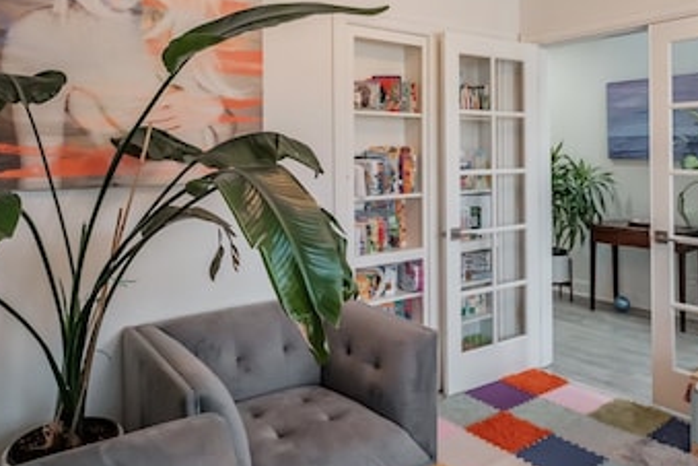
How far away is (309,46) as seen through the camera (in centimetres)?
265

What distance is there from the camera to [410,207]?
3205 mm

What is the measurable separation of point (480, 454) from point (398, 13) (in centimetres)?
221

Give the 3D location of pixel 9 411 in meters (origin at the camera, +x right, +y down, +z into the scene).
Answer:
(-1.18, 0.61, 2.20)

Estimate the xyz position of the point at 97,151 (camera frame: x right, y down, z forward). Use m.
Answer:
(-0.95, -0.32, 2.20)

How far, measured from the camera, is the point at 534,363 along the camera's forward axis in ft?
11.6

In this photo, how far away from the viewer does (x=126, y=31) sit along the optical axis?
220 cm

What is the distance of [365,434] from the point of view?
209 cm

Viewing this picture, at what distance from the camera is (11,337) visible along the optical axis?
2166 millimetres

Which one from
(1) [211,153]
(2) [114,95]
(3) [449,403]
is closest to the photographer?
(1) [211,153]

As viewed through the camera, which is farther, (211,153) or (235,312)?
(235,312)

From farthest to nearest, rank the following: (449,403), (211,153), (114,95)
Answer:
1. (449,403)
2. (114,95)
3. (211,153)

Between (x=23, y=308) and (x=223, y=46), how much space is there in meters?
1.24

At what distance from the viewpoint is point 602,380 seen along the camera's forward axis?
329 centimetres

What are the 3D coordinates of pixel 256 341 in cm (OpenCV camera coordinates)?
(-37, 43, 246)

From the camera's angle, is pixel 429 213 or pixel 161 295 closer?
pixel 161 295

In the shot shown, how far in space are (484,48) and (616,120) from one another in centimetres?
214

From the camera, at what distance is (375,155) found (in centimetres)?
305

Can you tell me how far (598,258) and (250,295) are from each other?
3460mm

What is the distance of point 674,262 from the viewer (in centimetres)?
280

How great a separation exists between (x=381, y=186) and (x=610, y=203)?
2.72 meters

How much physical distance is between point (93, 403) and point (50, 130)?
105cm

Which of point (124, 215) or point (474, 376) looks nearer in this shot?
point (124, 215)
